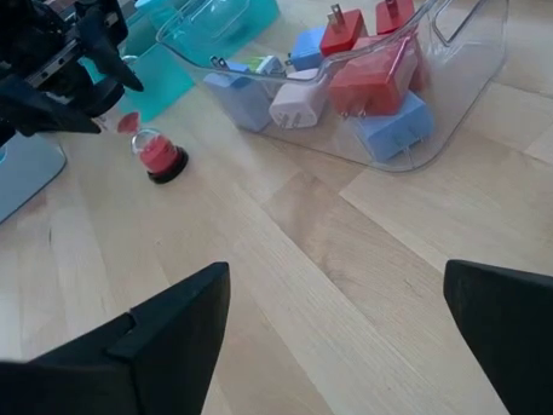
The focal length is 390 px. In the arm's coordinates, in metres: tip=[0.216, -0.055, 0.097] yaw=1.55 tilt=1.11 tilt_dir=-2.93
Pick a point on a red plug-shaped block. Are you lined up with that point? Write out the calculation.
Red plug-shaped block: at (346, 28)
Going straight down, the gripper lands at: (429, 388)
Gap right in the image ≈ 0.000 m
Gap up in the image ≈ 0.250 m
Image right, in the arm's axes = (cos(yaw), sin(yaw)) = (cos(1.55), sin(1.55)) = (0.021, 1.000)
Image up, in the arm's axes = (-sin(yaw), cos(yaw)) = (-1.000, 0.021)
Move = gap right * image right + gap up * image up = 0.000 * (0.021, 1.000) + 0.250 * (-1.000, 0.021) = (-0.250, 0.005) m
Goal = tip + move = (0.216, -0.055) + (-0.250, 0.005) = (-0.034, -0.050) m
Distance to move = sqrt((-0.250)^2 + 0.005^2) = 0.250 m
Lined up (within 0.02 m)? 0.250 >= 0.02, so no
